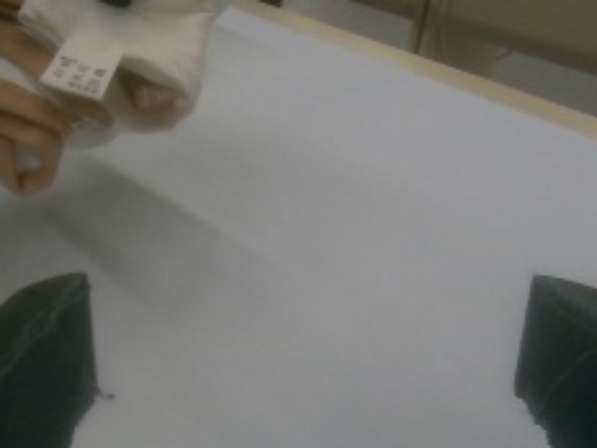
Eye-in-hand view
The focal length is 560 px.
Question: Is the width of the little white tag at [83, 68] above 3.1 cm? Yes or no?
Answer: no

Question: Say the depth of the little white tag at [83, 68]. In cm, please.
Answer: Around 17.2 cm.

